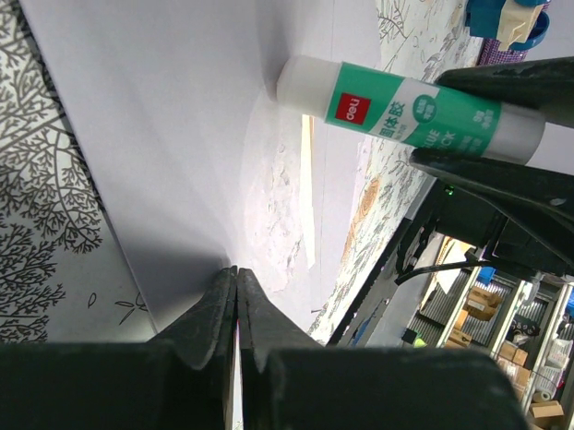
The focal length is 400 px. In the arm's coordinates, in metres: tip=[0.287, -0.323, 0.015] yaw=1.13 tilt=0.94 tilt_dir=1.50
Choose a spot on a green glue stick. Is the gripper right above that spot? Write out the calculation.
Green glue stick: pixel (414, 113)
Going straight down, the gripper lands at: (225, 270)
Error right in the image ≈ 0.034 m
Error up in the image ≈ 0.061 m
Image right, in the arm's axes = (cos(yaw), sin(yaw)) = (cos(1.13), sin(1.13)) = (0.427, 0.904)
Image up, in the arm's axes = (-sin(yaw), cos(yaw)) = (-0.904, 0.427)
Move = error right · image right + error up · image up = 0.034 · (0.427, 0.904) + 0.061 · (-0.904, 0.427) = (-0.041, 0.057) m
Target = tip + move = (0.287, -0.323) + (-0.041, 0.057) = (0.246, -0.266) m
Distance to move = √((-0.041)² + 0.057²) = 0.070 m
Lined up (within 0.02 m)? 0.070 ≥ 0.02, so no
